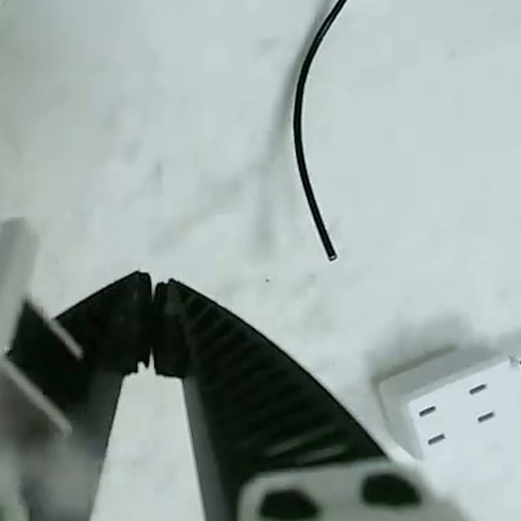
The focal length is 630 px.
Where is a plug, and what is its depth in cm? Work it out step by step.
Position in the image: (446, 403)
Edges: (388, 423), (515, 379)
Size in pixels = sqrt((515 - 388)^2 + (423 - 379)^2) = 134 px
Real size: about 5.7 cm
Distance = focal length * real size / size in pixels = 630 * 5.7 / 134 = 26.8 cm
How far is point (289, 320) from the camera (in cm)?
26.1
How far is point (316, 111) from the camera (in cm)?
27.4
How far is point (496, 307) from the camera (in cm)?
26.7
